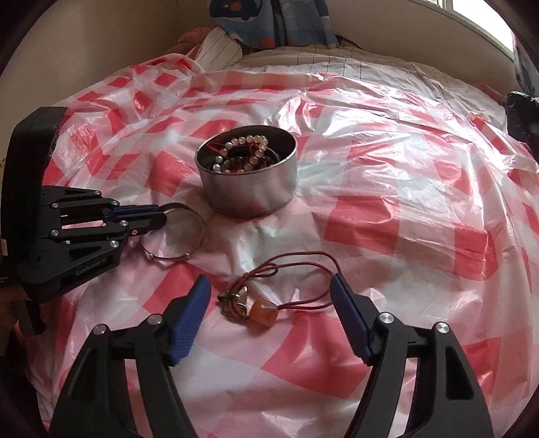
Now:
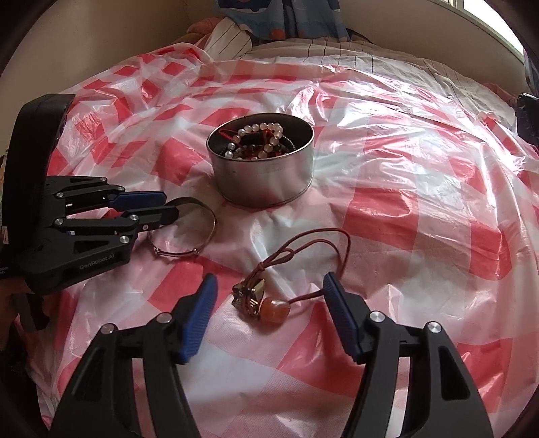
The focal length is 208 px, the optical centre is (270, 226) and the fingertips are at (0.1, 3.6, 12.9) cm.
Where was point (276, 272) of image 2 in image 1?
[260, 279]
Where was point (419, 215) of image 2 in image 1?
[401, 220]
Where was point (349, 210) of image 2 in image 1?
[331, 218]
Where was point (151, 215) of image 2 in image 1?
[140, 221]
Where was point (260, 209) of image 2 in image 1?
[246, 220]
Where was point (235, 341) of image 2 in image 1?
[223, 343]
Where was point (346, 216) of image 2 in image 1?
[327, 223]
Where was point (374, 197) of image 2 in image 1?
[356, 204]
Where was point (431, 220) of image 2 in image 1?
[412, 224]
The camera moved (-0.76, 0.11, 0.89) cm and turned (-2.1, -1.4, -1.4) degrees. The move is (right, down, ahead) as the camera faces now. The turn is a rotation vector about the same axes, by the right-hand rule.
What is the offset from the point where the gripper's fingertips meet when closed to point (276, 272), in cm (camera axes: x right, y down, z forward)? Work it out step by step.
Same point in image 1: (260, 279)
Lens distortion: small
Corrected for the turn = (260, 279) rotated by (2.1, 1.4, 1.4) degrees = (264, 271)
Shift in x = 264 - 276 = -12 px
Pixels from centre = 264 - 270 = -6 px
Depth = (focal length * move right - pixels from centre * move ahead) / shift = (208 * (-0.76) - (-6) * 0.89) / (-12) = (-158.08 - (-5.34)) / (-12) = -152.74 / (-12) = 12.7 cm
Right of the camera = (x - centre x) * depth / focal length = (276 - 270) * 12.7 / 208 = 0.4 cm
Down from the camera = (y - centre y) * depth / focal length = (272 - 226) * 12.7 / 208 = 2.8 cm
Offset = (right, down, depth) - fingertips = (0.4, 2.8, 12.7) - (0.1, 3.6, 12.9) = (0.3, -0.8, -0.2) cm
Between the fingers? yes
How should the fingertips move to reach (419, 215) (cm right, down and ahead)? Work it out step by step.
Same point in image 1: (401, 220)
Lens distortion: too large to triangulate
Depth ~ 12.6 cm
Right of the camera ~ 11.2 cm
Down from the camera ~ -0.8 cm
Offset = (right, down, depth) - fingertips = (11.2, -0.8, 12.6) - (0.1, 3.6, 12.9) = (11.1, -4.4, -0.3) cm
Between the fingers? no
